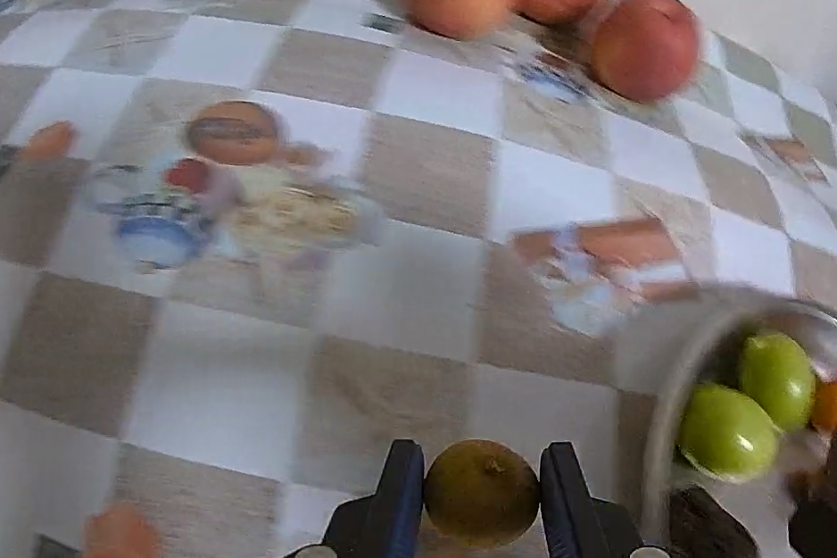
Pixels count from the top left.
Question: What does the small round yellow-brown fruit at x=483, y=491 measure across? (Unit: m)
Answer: approx. 0.025 m

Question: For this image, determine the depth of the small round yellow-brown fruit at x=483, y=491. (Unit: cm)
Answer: approx. 10.9 cm

